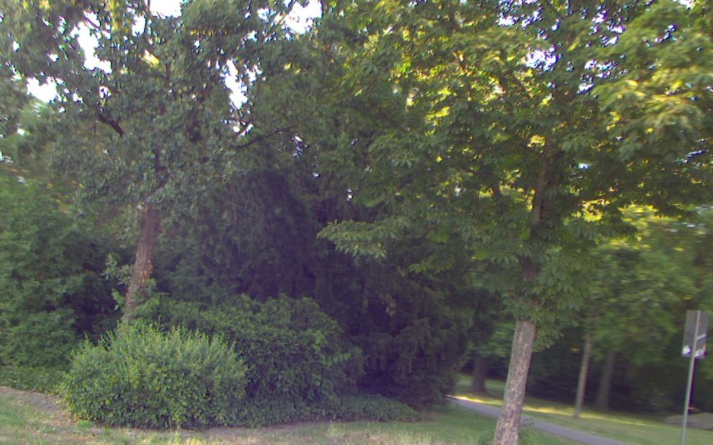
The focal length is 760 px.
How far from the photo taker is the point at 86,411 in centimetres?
963

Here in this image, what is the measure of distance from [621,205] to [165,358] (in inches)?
313

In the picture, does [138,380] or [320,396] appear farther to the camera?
[320,396]

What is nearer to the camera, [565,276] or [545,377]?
[565,276]

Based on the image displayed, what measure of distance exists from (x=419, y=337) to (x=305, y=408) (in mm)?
4505

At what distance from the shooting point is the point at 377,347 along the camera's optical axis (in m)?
17.6

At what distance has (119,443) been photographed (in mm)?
8656

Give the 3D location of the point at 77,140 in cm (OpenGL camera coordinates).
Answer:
(-414, 120, -1106)

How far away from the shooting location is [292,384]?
13.1 metres

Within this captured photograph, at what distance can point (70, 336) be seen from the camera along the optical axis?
44.1 feet

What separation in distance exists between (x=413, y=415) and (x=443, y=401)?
448 cm

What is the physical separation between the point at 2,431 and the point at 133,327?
4.27 meters

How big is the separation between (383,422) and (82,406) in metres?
7.54

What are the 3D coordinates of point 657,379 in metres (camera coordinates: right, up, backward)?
(15.96, -8.24, -43.24)

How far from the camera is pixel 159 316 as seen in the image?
12791mm

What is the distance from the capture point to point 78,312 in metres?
14.1

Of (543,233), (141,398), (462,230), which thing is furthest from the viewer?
(543,233)

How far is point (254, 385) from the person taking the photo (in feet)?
41.5

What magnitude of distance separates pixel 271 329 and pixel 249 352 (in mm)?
983

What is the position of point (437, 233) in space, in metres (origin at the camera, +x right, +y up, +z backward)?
(1.18, -0.19, -11.85)

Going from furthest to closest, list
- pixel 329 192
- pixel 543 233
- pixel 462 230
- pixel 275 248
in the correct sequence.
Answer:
1. pixel 329 192
2. pixel 275 248
3. pixel 543 233
4. pixel 462 230

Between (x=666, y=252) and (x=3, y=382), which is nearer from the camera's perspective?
(x=3, y=382)

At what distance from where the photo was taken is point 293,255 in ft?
60.3
